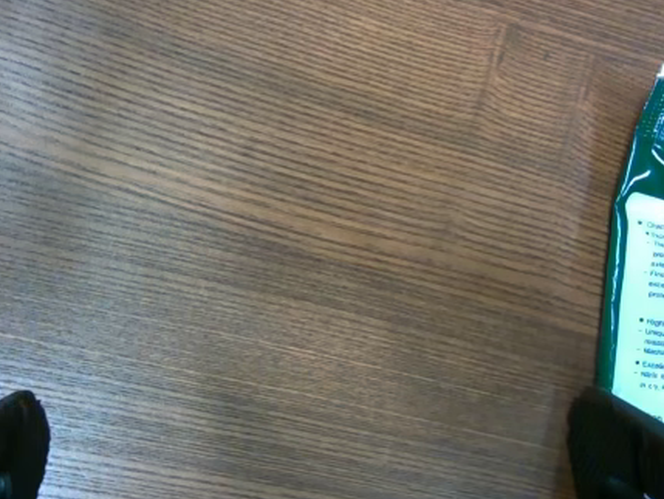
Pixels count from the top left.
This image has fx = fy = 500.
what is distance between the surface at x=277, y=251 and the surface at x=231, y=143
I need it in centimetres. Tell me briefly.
Close to 4.1 centimeters.
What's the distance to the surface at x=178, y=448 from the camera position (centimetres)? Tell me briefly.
It's roughly 17.2 centimeters from the lens.
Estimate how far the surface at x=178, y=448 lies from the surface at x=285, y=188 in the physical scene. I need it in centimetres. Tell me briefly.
~9.8 centimeters
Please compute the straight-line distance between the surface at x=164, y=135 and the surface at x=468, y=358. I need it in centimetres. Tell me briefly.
The distance is about 13.5 centimeters.
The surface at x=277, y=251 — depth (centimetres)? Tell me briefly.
Approximately 17.6 centimeters.
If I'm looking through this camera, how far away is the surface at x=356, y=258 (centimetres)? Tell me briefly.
The surface at x=356, y=258 sits about 18.0 centimeters away.
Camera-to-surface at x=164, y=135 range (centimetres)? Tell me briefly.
The camera is 16.9 centimeters from the surface at x=164, y=135.
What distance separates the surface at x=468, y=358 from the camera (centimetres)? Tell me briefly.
Its depth is about 18.8 centimeters.
